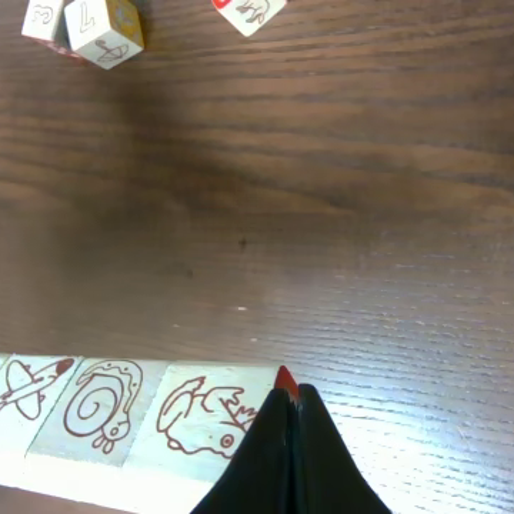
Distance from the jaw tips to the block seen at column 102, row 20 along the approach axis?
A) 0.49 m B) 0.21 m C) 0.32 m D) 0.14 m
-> B)
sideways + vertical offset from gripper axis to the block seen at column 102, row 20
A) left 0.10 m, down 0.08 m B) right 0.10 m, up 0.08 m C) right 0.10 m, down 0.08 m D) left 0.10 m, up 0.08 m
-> D)
